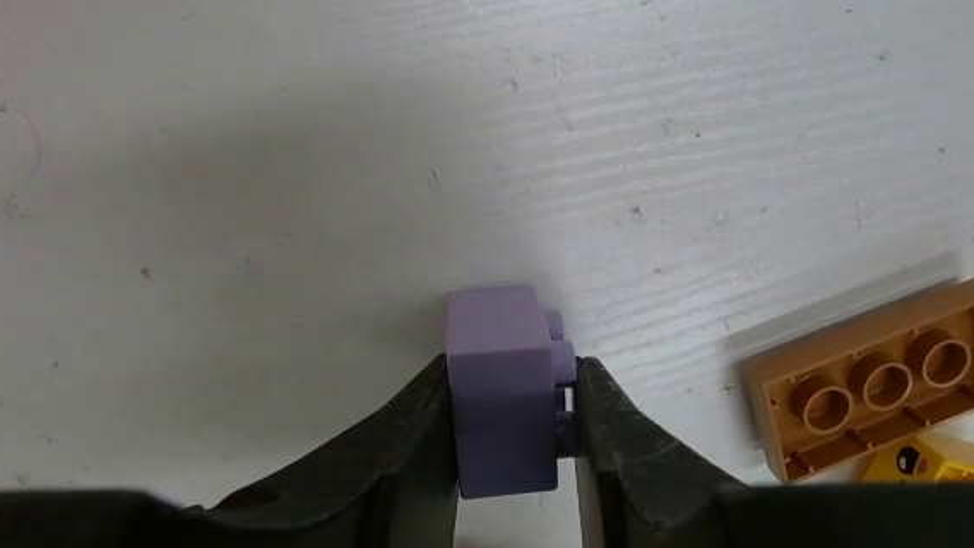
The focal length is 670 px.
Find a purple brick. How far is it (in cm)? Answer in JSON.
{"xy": [505, 360], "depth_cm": 12.5}
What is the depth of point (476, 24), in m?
0.132
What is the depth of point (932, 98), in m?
0.152
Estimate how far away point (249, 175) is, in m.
0.135
